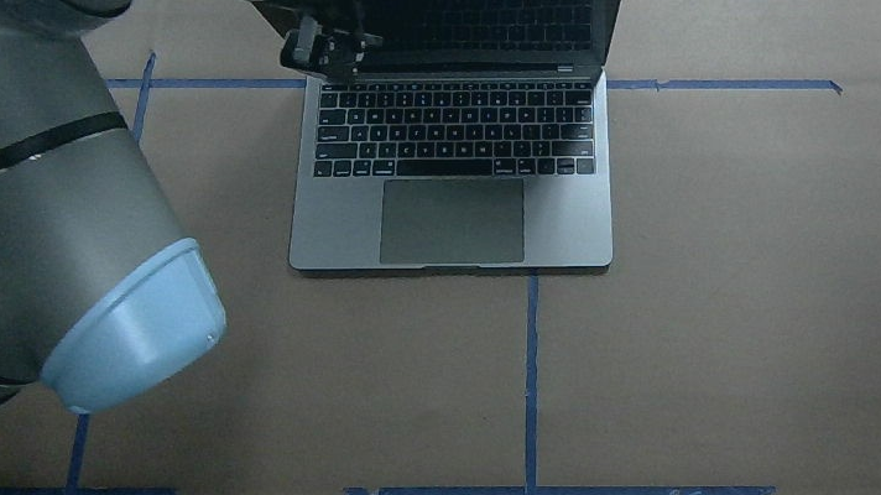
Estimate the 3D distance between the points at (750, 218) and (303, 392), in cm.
45.3
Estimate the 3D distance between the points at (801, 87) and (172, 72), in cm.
65.2
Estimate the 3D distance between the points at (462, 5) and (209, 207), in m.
0.323
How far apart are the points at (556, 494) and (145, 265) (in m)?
0.500
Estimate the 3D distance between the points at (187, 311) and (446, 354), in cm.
45.2
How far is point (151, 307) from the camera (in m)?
0.351
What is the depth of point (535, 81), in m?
0.890
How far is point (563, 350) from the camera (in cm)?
79.8
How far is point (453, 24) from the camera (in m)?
0.893
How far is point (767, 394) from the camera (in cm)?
78.9
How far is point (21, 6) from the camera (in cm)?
32.9
